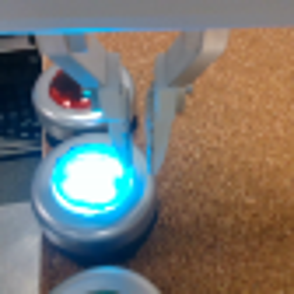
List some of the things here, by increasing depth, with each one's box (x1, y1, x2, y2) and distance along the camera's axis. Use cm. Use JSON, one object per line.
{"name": "round silver button light", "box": [32, 133, 158, 259], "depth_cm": 18.7}
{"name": "round silver button light", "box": [32, 66, 133, 140], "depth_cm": 23.5}
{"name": "black keyboard", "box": [0, 49, 42, 158], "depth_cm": 185.3}

